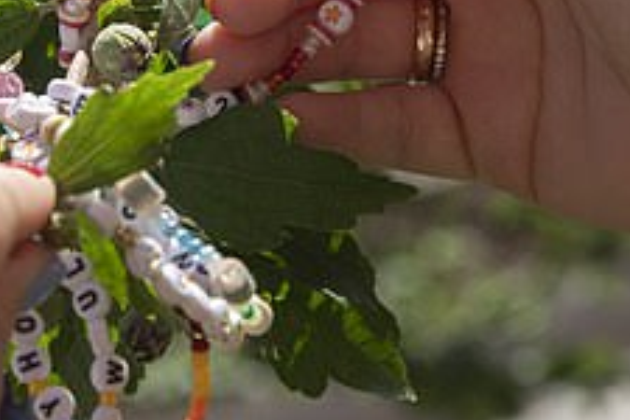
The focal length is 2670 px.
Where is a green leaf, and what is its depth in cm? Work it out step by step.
Location: (267, 180)
Opposite edges: (163, 166), (413, 194)
Apparent span = √((413 - 163)² + (194 - 166)²) = 252 px
True span ≈ 4.8 cm
Depth = focal length · true span / apparent span = 2670 · 4.8 / 252 = 50.9 cm
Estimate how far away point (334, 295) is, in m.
0.521
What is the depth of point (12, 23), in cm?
53.3
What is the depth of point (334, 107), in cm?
59.2
